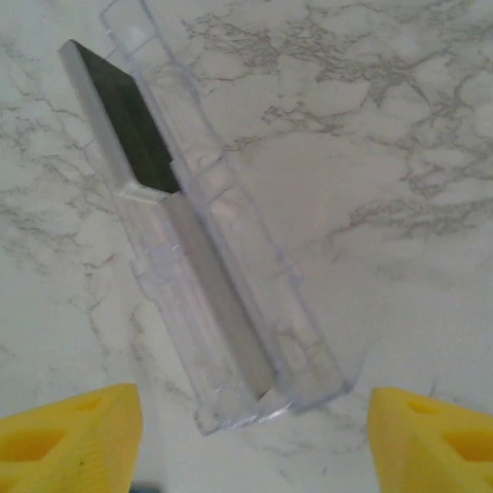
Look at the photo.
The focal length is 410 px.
The straight-line distance between the gripper tips and the card holder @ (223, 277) is 7.5 cm.
On the wrist cam picture, the dark card is away from where the fingers aim, vertically, by 4.6 cm up.
The distance from the camera to the dark card comes out to 19.1 cm.
